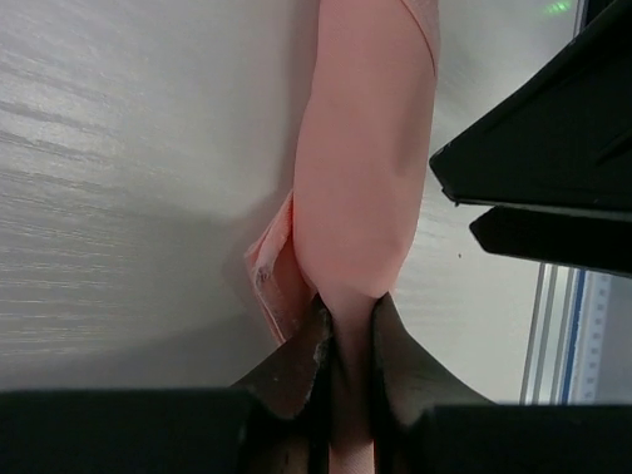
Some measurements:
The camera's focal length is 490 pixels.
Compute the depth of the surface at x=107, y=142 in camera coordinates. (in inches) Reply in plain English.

The z-distance from the camera to the surface at x=107, y=142 is 4.3 inches.

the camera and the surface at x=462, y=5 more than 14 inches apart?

No

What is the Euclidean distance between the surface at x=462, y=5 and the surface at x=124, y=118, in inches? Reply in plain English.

The distance from the surface at x=462, y=5 to the surface at x=124, y=118 is 5.9 inches.

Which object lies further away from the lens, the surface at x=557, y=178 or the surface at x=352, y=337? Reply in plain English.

Seen from the camera, of the surface at x=557, y=178 and the surface at x=352, y=337 the further one is the surface at x=352, y=337.

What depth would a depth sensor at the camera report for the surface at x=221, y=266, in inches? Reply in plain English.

The camera is separated from the surface at x=221, y=266 by 5.1 inches.

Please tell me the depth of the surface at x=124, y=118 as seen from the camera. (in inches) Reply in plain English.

The camera sees the surface at x=124, y=118 at a depth of 4.3 inches.

